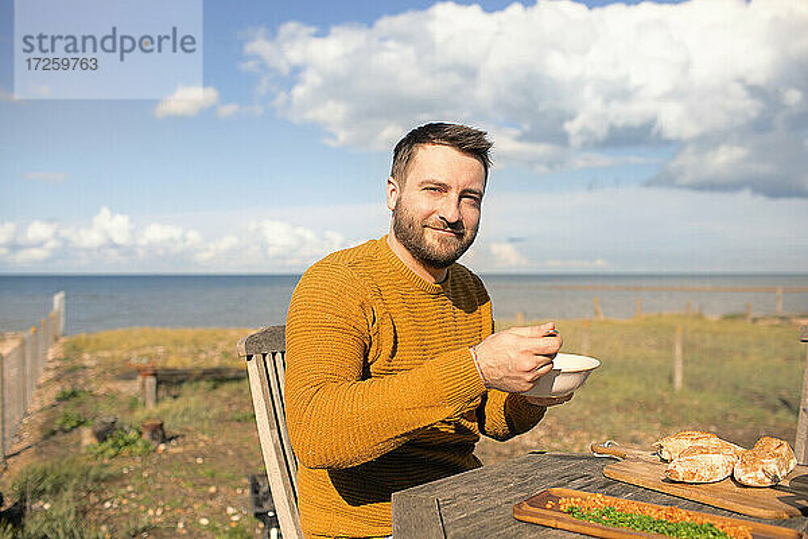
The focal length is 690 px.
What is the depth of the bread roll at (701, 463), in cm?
174.2
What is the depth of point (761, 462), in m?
1.729
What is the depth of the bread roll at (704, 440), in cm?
190.8
